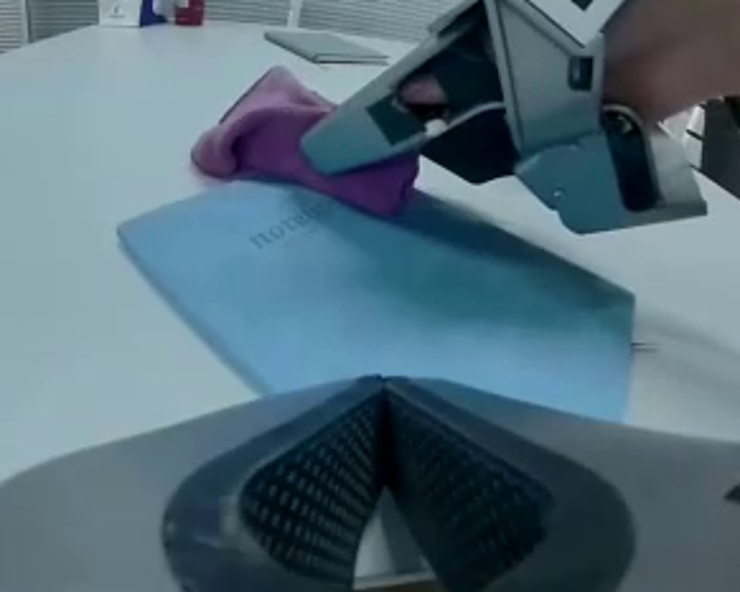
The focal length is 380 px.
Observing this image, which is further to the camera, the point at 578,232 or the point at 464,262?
the point at 464,262

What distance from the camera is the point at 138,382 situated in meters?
0.12

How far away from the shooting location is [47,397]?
11.0 centimetres

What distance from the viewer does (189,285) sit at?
15.1 cm

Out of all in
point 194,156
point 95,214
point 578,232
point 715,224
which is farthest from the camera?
point 715,224

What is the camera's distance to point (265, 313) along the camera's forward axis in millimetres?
149

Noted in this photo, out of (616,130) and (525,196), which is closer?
(616,130)

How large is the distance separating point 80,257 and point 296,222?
0.10 meters

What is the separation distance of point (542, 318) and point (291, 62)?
19.92 inches

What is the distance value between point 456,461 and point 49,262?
179mm

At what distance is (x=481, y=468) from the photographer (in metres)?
0.07

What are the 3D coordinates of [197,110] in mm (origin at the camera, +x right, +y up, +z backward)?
(-156, 156, -293)

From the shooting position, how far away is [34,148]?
0.676 feet

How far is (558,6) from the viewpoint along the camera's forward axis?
0.08m

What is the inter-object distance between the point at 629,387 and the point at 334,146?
17.0 cm

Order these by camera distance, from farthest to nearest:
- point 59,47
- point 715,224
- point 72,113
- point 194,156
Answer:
point 59,47 > point 715,224 > point 72,113 > point 194,156

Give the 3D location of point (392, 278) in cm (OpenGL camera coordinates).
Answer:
(1.0, 0.8, -17.4)

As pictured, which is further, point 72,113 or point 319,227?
point 72,113

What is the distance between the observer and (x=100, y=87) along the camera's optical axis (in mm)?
304

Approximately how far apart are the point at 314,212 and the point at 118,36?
2.072 feet

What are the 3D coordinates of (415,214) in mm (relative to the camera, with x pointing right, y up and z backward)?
(26, 45, -212)

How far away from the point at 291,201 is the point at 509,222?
14.1cm

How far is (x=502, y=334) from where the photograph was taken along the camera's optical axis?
161 mm
